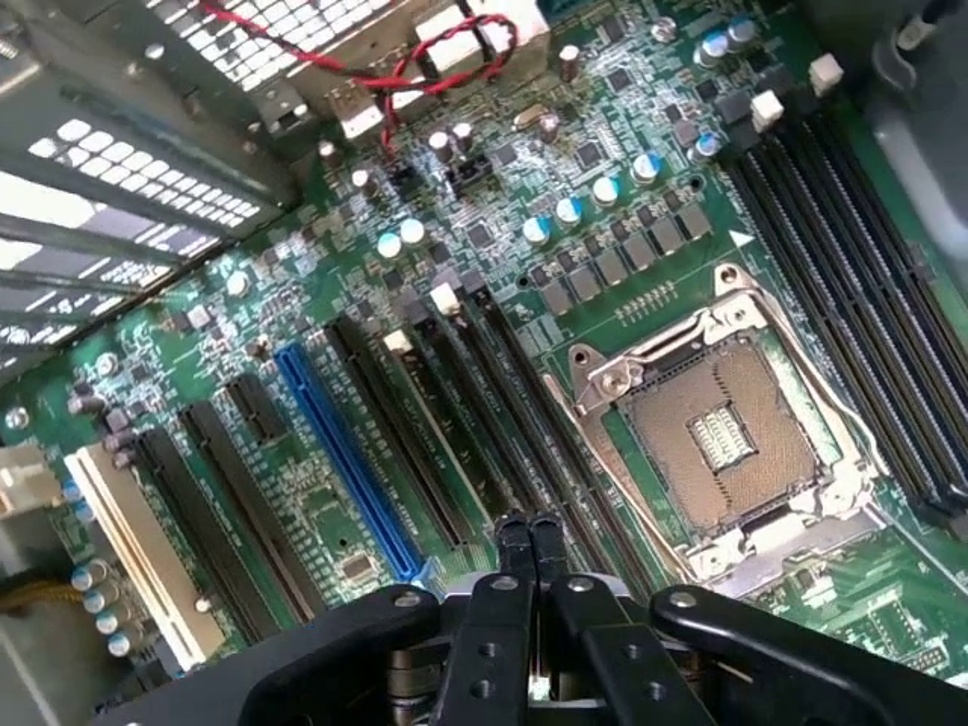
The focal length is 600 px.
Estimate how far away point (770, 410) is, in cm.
20.0
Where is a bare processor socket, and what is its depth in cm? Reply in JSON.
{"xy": [726, 433], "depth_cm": 20.3}
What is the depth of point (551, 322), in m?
0.206
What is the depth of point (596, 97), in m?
0.201
